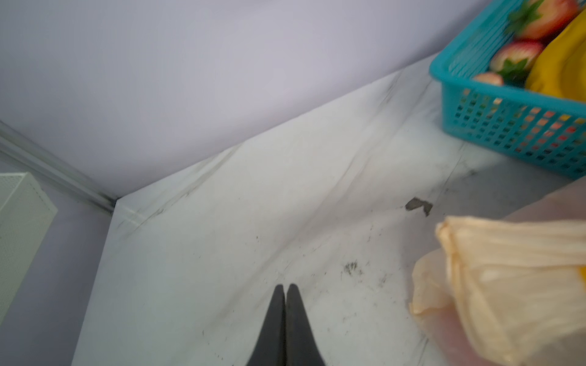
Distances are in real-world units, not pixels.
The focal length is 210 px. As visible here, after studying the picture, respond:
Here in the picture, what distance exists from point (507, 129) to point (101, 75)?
0.579 meters

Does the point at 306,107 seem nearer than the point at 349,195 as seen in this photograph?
No

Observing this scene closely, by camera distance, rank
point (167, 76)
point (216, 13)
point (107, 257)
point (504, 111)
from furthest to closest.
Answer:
point (107, 257), point (167, 76), point (216, 13), point (504, 111)

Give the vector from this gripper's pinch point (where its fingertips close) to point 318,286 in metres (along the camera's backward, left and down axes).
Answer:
(-0.162, -0.039, 0.073)

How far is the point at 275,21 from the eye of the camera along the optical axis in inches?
13.51

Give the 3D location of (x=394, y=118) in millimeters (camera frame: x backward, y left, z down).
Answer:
(-375, -194, -105)

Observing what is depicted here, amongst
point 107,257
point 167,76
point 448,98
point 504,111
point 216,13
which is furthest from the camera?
point 107,257

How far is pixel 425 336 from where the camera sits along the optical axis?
205mm

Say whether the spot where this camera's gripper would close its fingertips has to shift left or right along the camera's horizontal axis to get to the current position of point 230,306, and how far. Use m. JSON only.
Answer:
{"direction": "left", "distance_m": 0.074}

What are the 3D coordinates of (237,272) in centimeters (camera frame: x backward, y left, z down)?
(-29.5, 7.2, 12.3)

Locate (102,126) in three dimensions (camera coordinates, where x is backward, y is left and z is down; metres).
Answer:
(-0.375, 0.338, -0.092)

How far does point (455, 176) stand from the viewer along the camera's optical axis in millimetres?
285

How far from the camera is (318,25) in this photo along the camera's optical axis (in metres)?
0.365

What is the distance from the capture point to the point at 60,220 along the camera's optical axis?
0.379 metres

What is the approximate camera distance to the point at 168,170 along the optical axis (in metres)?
0.476

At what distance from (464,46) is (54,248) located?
706 mm

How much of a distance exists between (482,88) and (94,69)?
52.3 cm

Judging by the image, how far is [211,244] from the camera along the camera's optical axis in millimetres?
333

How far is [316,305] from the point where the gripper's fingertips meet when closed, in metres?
0.180

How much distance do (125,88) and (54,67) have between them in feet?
0.278

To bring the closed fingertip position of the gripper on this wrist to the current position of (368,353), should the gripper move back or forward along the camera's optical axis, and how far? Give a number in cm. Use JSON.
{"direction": "forward", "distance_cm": 11.6}

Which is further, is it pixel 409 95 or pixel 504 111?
pixel 409 95

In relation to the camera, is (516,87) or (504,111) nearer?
(504,111)

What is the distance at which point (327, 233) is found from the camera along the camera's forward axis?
290mm

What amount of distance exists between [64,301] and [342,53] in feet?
2.099

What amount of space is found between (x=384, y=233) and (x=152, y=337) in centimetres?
33.6

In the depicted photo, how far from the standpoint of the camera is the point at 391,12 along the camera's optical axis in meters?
0.385
